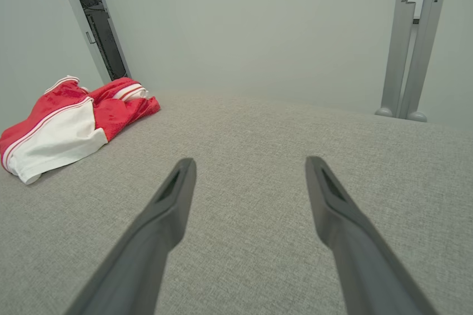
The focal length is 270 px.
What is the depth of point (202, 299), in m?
0.19
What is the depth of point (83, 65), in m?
0.84
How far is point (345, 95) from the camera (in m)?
0.68
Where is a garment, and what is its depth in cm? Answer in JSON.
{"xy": [63, 127], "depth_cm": 37.6}
